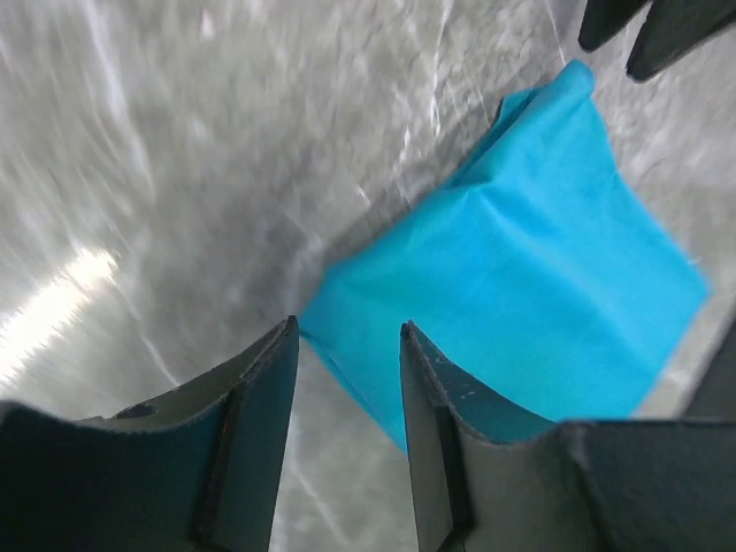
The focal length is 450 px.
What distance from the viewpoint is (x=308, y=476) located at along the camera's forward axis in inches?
8.98

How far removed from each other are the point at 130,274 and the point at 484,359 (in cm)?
17.6

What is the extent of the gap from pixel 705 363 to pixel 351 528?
324 mm

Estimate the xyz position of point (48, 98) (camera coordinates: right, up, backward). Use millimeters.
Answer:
(-126, 71, -176)

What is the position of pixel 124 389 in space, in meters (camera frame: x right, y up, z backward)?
(-0.104, -0.047, -0.191)

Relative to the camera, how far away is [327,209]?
0.742ft

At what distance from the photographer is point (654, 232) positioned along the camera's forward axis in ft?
0.939

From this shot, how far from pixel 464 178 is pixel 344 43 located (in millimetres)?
91

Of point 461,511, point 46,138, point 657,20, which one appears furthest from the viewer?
point 657,20

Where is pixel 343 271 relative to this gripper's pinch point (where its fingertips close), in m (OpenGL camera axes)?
(-0.005, 0.021, -0.058)

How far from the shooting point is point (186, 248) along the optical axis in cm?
20.0

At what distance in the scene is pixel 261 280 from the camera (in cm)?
21.4

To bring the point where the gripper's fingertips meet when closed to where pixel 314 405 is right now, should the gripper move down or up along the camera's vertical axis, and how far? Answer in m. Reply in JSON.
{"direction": "down", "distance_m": 0.046}

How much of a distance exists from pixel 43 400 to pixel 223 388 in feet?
0.459

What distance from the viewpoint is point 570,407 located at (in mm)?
255

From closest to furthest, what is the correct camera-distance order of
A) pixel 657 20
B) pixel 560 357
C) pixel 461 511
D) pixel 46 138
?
pixel 461 511 < pixel 46 138 < pixel 657 20 < pixel 560 357

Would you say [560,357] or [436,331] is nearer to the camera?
[436,331]

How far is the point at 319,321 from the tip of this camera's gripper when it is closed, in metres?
0.059

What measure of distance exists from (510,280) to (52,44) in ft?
0.742

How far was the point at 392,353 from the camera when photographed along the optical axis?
0.704ft

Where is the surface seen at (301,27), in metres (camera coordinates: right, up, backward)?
(-0.031, 0.122, -0.217)

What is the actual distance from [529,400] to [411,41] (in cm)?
20.6

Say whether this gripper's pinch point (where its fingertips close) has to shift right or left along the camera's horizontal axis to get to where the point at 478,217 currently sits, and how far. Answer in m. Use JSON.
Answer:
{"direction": "right", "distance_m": 0.060}

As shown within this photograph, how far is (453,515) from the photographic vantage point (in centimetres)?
6.4

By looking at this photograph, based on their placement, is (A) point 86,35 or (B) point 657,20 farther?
(B) point 657,20

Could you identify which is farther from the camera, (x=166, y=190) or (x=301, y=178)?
(x=301, y=178)

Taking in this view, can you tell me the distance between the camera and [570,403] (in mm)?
255
